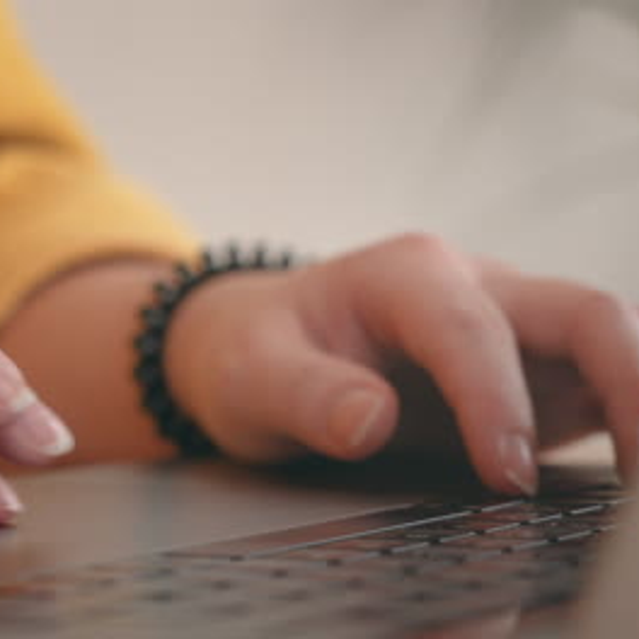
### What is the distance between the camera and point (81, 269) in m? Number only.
0.725

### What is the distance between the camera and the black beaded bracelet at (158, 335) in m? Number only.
0.657

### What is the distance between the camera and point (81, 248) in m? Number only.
0.712

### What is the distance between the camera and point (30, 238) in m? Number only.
0.717

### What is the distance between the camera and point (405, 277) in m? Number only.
0.571

